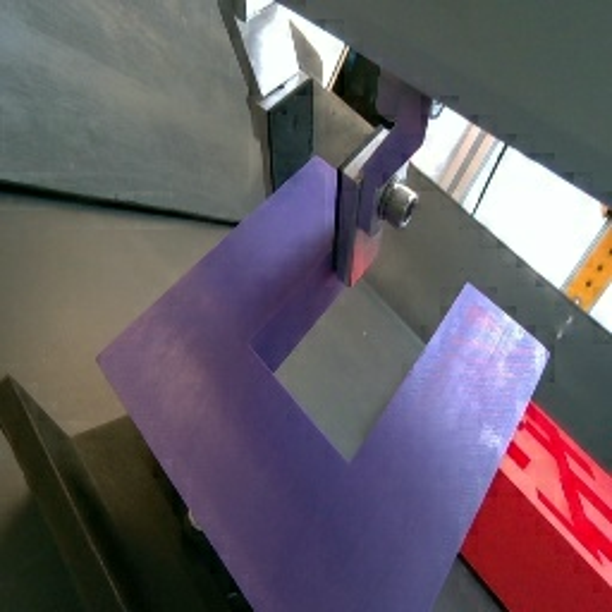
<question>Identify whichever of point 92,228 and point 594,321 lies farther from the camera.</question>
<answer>Point 594,321</answer>
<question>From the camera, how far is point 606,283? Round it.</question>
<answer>~19 inches</answer>
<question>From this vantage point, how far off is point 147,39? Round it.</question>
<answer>~13 inches</answer>
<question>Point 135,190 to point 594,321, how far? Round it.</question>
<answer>~21 inches</answer>
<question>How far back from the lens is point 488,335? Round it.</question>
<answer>~7 inches</answer>
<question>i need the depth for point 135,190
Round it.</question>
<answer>~12 inches</answer>
